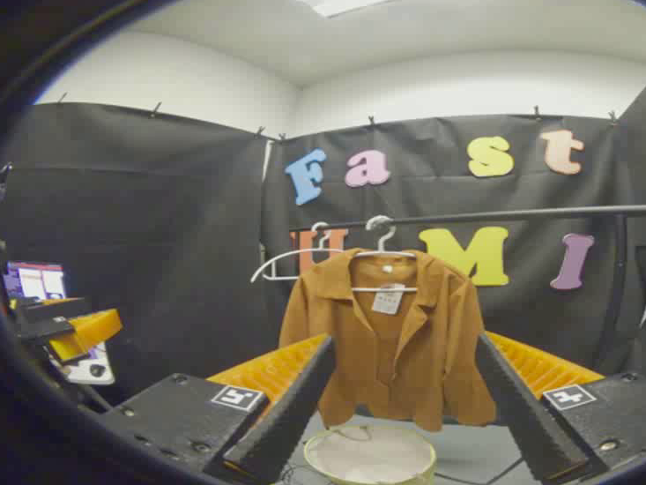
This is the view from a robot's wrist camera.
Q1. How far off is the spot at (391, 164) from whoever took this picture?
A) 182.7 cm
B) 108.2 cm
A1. B) 108.2 cm

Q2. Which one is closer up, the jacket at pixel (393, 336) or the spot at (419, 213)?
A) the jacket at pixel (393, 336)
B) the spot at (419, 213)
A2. A) the jacket at pixel (393, 336)

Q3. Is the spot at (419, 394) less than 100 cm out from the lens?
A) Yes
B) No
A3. A) Yes

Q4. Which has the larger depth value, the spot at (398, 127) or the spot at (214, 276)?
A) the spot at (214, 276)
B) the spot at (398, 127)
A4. A) the spot at (214, 276)

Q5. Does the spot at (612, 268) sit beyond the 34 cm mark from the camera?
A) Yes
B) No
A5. A) Yes

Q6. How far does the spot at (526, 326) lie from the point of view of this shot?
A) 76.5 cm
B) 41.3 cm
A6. A) 76.5 cm

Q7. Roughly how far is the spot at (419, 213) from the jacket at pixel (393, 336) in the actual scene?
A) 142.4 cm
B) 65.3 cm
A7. B) 65.3 cm

